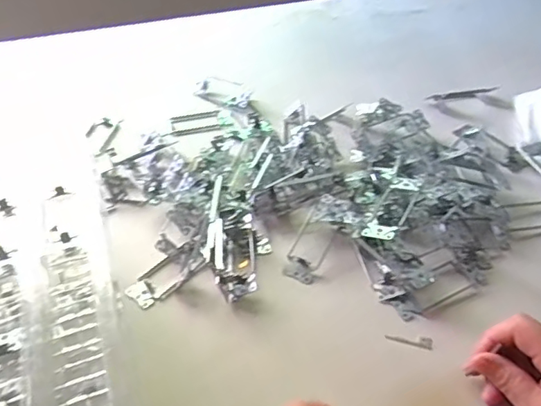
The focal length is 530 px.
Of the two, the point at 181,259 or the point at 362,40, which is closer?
the point at 181,259

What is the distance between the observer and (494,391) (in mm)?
430

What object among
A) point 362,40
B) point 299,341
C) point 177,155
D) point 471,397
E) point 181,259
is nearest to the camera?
point 471,397

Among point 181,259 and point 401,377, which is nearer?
point 401,377

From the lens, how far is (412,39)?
3.199 feet

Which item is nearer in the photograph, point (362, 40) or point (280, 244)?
point (280, 244)

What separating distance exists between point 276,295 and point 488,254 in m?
0.227

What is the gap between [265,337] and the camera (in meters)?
0.514

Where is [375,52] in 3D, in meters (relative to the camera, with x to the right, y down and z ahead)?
(0.193, -0.279, 0.982)

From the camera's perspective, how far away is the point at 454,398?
0.452 m

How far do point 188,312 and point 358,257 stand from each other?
184 millimetres

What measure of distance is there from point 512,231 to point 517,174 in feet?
0.348

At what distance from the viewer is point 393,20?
37.30 inches

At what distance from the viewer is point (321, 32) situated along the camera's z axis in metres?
0.995

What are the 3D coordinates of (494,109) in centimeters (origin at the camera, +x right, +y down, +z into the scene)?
(31.3, -13.1, 73.7)

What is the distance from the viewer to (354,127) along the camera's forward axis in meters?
0.723

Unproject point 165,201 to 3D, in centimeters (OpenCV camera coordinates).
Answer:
(-12.6, -0.1, 64.1)

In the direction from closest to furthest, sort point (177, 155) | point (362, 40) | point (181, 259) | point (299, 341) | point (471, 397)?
point (471, 397), point (299, 341), point (181, 259), point (177, 155), point (362, 40)

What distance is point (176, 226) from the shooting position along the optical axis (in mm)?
583

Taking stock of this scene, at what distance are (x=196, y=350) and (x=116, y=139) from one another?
1.143ft

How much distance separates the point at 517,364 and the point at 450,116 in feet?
1.383

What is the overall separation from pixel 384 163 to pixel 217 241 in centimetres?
25.4

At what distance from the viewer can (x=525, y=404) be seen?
0.406m
